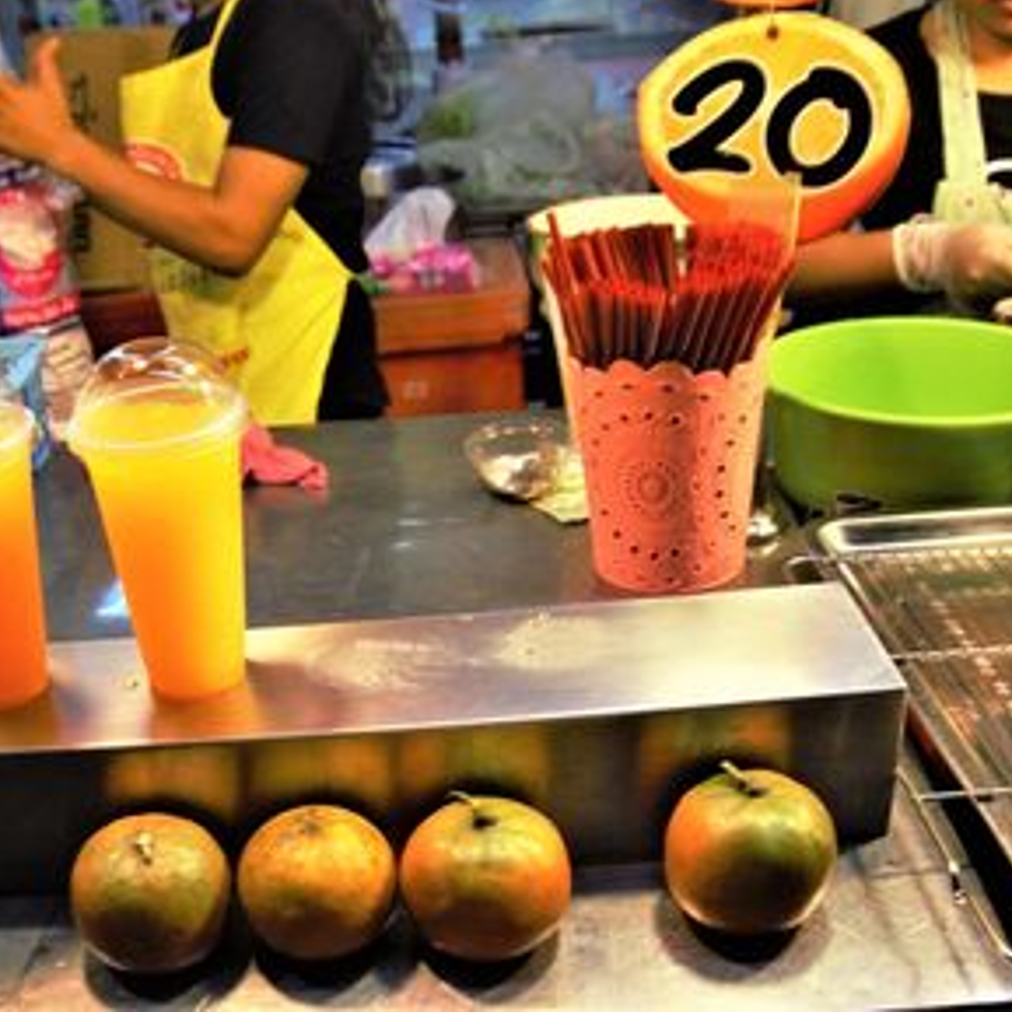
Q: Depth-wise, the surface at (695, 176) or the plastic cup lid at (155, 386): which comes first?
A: Comparing the surface at (695, 176) and the plastic cup lid at (155, 386), the smaller distance from the camera belongs to the plastic cup lid at (155, 386).
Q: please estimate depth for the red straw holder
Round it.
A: From the viewpoint of this photo, the red straw holder is 120 centimetres away.
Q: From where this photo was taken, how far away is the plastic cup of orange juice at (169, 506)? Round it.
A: Looking through the camera, the plastic cup of orange juice at (169, 506) is about 108 centimetres away.
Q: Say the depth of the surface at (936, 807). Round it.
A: By my estimate, the surface at (936, 807) is 112 centimetres from the camera.
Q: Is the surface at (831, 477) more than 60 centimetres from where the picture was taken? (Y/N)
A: Y
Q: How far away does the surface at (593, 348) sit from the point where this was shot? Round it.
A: By my estimate, the surface at (593, 348) is 118 centimetres from the camera.
